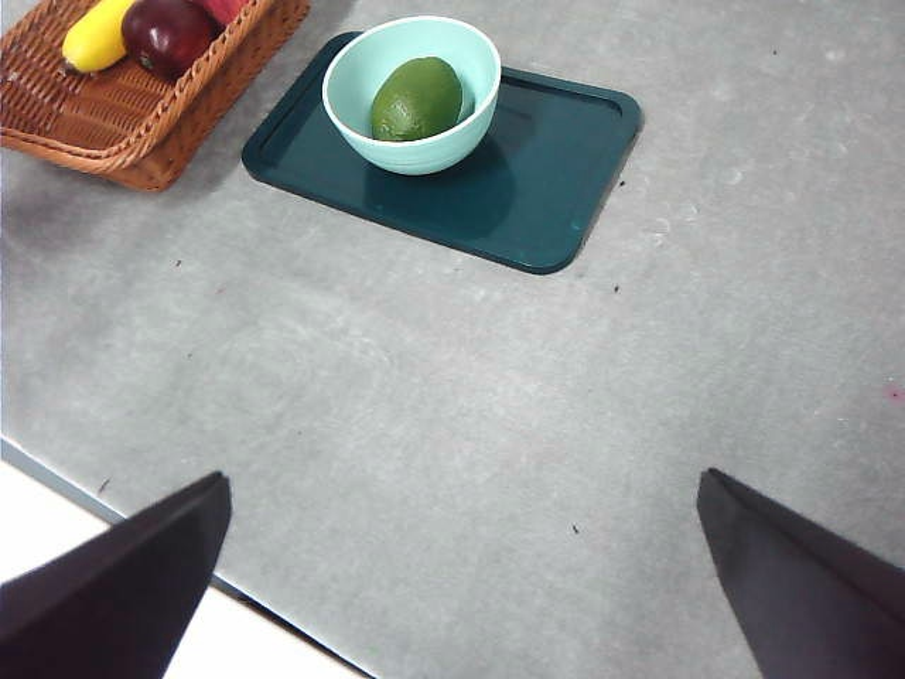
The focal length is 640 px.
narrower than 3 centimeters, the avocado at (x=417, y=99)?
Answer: No.
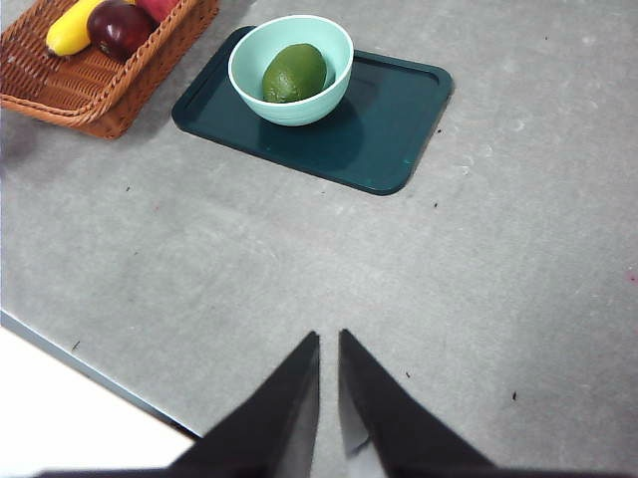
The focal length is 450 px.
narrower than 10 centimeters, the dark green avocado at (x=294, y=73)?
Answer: Yes.
